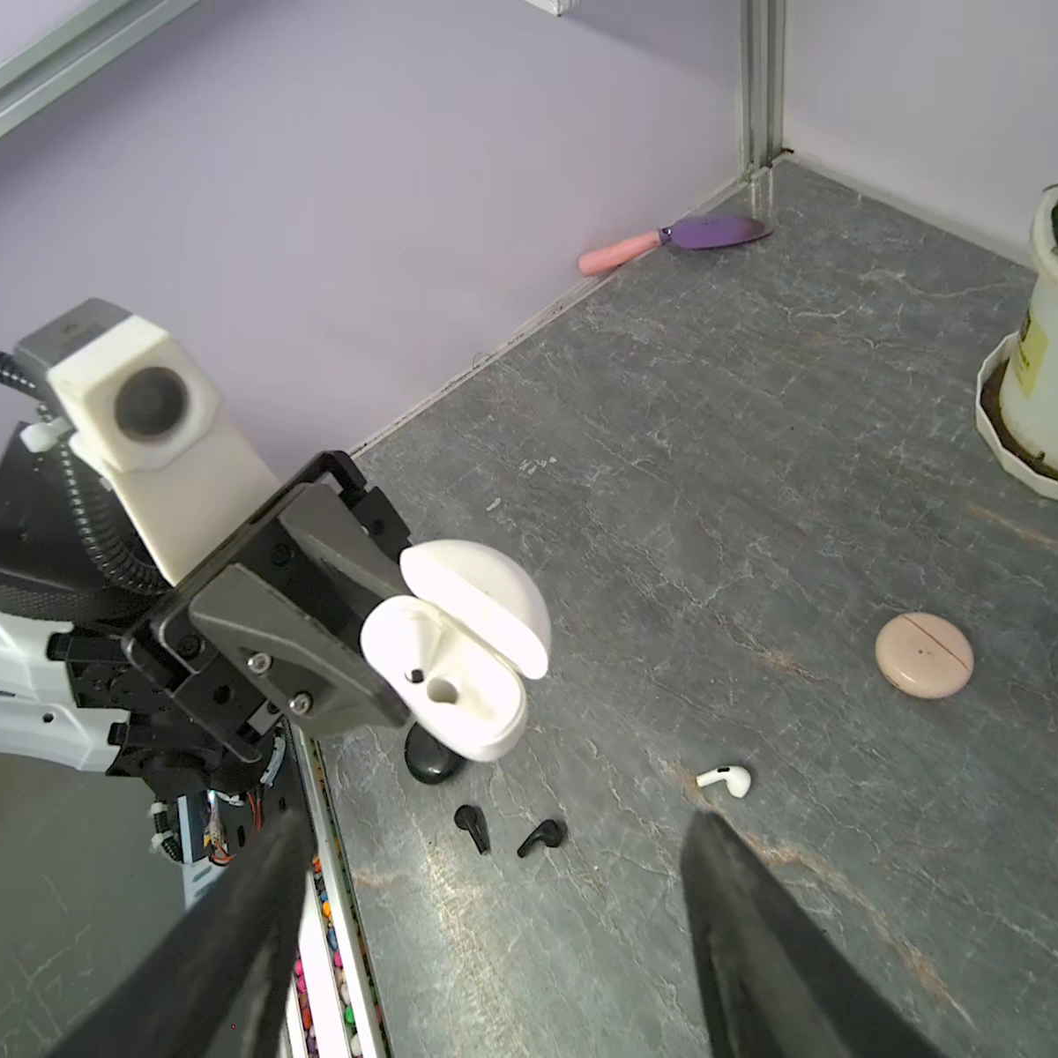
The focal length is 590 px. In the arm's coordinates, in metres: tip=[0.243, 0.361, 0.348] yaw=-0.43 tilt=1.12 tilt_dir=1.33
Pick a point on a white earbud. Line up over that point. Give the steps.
White earbud: pixel (733, 773)
Going straight down, the gripper lands at: (685, 926)
Error right in the image ≈ 0.044 m
Error up in the image ≈ 0.074 m
Image right, in the arm's axes = (cos(yaw), sin(yaw)) = (cos(-0.43), sin(-0.43)) = (0.909, -0.417)
Image up, in the arm's axes = (-sin(yaw), cos(yaw)) = (0.417, 0.909)
Move = error right × image right + error up × image up = 0.044 × (0.909, -0.417) + 0.074 × (0.417, 0.909) = (0.071, 0.049) m
Goal = tip + move = (0.243, 0.361) + (0.071, 0.049) = (0.314, 0.410) m
Length of the move = √(0.071² + 0.049²) = 0.086 m
Lined up before the move (within 0.02 m)? 0.086 ≥ 0.02, so no
